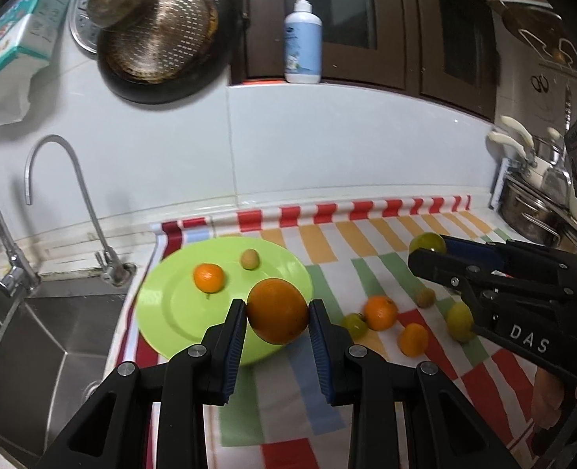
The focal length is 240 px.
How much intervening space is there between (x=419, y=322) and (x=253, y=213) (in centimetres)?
30.1

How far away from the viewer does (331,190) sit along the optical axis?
0.440m

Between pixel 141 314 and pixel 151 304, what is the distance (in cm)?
2.1

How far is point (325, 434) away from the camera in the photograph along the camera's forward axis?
0.497ft

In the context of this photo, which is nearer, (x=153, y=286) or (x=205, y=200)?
(x=153, y=286)

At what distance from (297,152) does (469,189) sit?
489 millimetres

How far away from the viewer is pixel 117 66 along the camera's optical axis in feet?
0.684

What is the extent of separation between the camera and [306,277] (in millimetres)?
296

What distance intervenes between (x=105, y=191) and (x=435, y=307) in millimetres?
556

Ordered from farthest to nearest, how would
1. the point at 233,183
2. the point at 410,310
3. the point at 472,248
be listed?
the point at 233,183 > the point at 410,310 > the point at 472,248

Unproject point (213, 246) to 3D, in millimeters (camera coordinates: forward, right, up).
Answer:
(356, -114, -18)

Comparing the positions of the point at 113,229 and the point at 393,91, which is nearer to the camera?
the point at 113,229

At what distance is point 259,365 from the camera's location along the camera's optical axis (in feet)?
0.692

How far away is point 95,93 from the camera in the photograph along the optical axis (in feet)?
0.800

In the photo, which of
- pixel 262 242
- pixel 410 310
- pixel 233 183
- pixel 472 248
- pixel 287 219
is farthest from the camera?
pixel 287 219

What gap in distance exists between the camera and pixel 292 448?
14.0 centimetres

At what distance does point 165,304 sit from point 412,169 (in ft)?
1.666

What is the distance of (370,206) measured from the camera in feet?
1.450

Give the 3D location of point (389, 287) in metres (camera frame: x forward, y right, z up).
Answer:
(0.305, 0.139, -0.070)

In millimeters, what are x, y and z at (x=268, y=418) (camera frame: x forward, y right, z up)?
(165, -15, -159)

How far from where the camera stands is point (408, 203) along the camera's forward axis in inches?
18.07

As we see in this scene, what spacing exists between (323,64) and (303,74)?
8.5 cm
